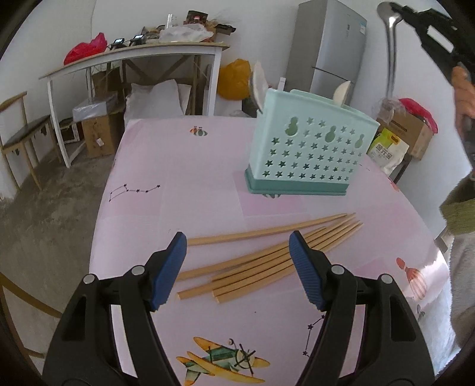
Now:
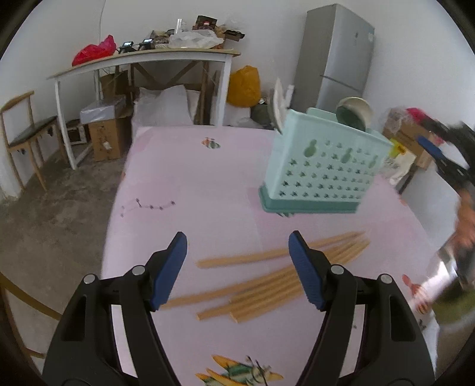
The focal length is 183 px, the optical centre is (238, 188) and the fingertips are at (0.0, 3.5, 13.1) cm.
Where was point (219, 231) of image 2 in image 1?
[204, 213]
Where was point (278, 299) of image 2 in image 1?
[262, 279]
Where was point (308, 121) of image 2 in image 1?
[288, 98]
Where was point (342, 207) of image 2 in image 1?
[330, 188]
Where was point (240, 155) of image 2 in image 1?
[226, 141]
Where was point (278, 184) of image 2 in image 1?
[262, 164]
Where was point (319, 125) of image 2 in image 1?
[300, 102]
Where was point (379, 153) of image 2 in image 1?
[365, 133]
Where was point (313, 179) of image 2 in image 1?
[298, 158]
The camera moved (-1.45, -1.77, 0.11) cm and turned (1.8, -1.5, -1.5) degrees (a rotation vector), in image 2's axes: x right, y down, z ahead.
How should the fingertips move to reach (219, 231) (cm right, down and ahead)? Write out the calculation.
In image 1: (204, 213)
Lens distortion: too large to triangulate
Depth by eye ≈ 21.3 cm
Right of the camera = (x - centre x) · depth / focal length = (219 - 238) · 21.3 / 183 = -2.2 cm
Down from the camera = (y - centre y) · depth / focal length = (231 - 188) · 21.3 / 183 = 5.0 cm
From the fingertips = (right, down, depth) - fingertips = (-2.2, 5.0, 21.3) - (0.0, 3.5, 13.1) = (-2.2, 1.5, 8.2) cm
Would the fingertips close on that exact spot? no
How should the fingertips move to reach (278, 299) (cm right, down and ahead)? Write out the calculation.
In image 1: (262, 279)
Lens distortion: too large to triangulate
Depth by eye ≈ 15.3 cm
Right of the camera ≈ 4.0 cm
Down from the camera ≈ 10.9 cm
From the fingertips = (right, down, depth) - fingertips = (4.0, 10.9, 15.3) - (0.0, 3.5, 13.1) = (4.0, 7.4, 2.2) cm
Would the fingertips close on that exact spot? no
